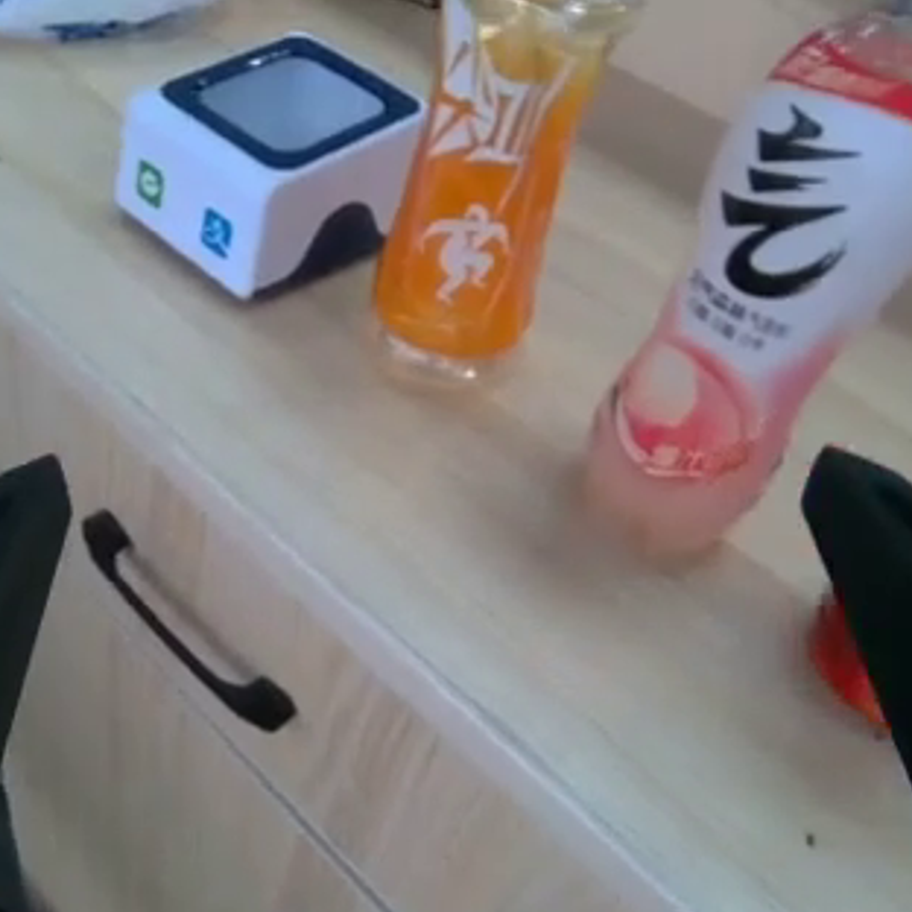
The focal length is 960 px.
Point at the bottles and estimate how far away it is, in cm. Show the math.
Position in the image: (758, 293)
Edges: (702, 201), (873, 320)
Span in the image = √((873 - 702)² + (320 - 201)²) = 208 px
True span ≈ 6.0 cm
Distance = focal length · true span / span in the image = 960 · 6.0 / 208 = 27.7 cm
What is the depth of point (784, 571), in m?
0.358
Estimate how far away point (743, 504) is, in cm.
33.8
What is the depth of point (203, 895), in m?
0.649
